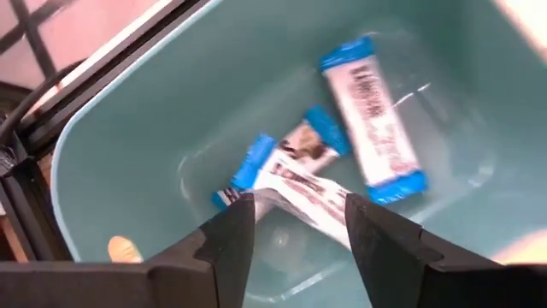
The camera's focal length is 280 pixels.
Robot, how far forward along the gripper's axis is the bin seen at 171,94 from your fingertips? Around 1.7 in to go.
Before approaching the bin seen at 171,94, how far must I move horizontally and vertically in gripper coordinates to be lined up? Go 2.4 in to the left and 1.5 in up.
